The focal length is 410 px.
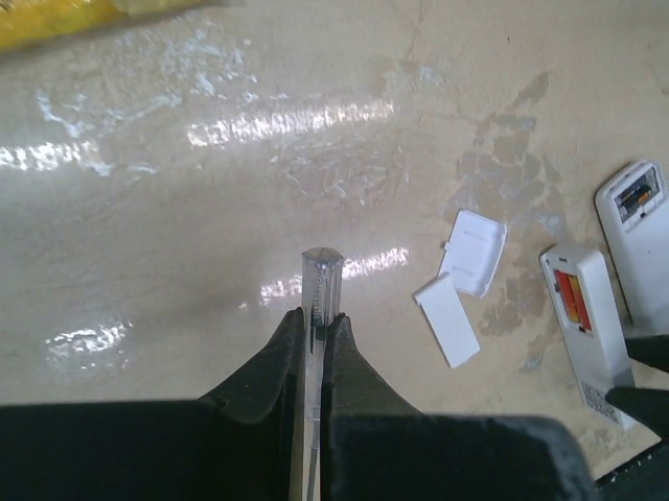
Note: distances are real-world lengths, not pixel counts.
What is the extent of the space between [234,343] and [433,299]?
4.68 inches

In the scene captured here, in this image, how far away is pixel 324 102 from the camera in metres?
0.21

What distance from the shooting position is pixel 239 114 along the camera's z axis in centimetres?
19.3

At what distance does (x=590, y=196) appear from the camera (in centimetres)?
28.9

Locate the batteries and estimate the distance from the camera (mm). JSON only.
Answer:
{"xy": [566, 288], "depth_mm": 273}

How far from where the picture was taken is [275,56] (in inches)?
7.66

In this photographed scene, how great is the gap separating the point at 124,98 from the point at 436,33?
16.4 cm

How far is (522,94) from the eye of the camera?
252 millimetres

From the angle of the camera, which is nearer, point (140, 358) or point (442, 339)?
point (140, 358)

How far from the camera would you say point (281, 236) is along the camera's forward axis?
0.21m

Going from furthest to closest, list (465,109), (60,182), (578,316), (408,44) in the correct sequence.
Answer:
(578,316) → (465,109) → (408,44) → (60,182)

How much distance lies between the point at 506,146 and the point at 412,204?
76 mm

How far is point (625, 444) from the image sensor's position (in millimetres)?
359

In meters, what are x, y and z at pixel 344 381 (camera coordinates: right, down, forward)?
(0.001, 0.027, 0.085)

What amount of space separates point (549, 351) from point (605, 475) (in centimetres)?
15.6

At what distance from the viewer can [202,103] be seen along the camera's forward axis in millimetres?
186

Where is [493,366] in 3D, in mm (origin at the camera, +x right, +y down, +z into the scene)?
(106, 79, 282)

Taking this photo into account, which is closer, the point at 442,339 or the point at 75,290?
the point at 75,290
